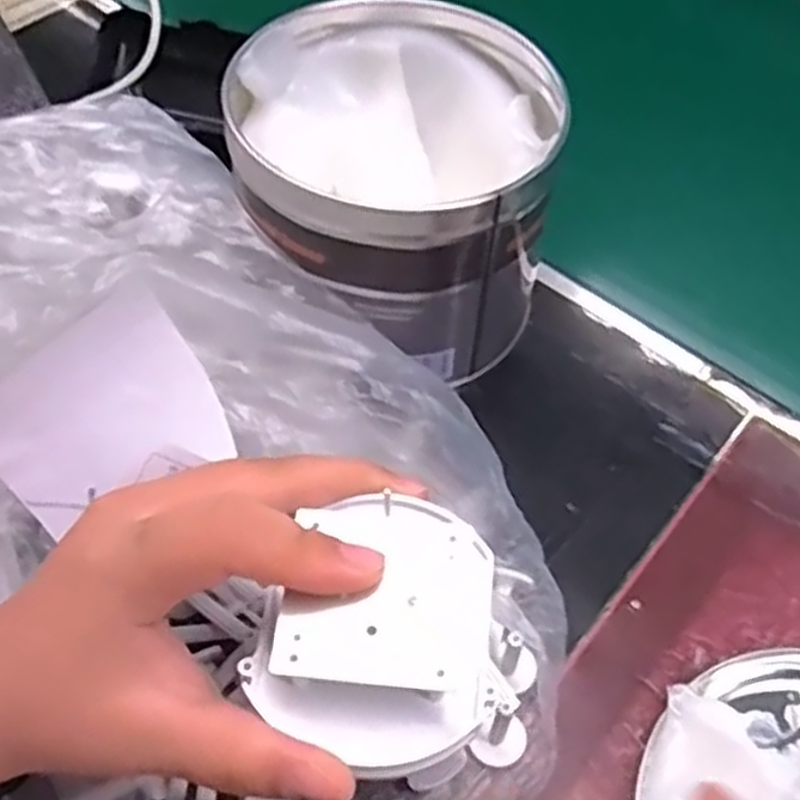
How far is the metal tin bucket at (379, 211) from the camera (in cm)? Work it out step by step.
Opposite edges: (451, 2), (451, 385)
Real size ≈ 16.1 cm
Size in the image = 385 − 2 = 383 px
Focal length ≈ 880 px
Depth = focal length × real size / size in the image = 880 × 16.1 / 383 = 37.0 cm
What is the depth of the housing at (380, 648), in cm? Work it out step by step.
Opposite edges: (236, 666), (537, 666)
Real size ≈ 7.3 cm
Size in the image = 537 − 236 = 301 px
Depth = focal length × real size / size in the image = 880 × 7.3 / 301 = 21.3 cm
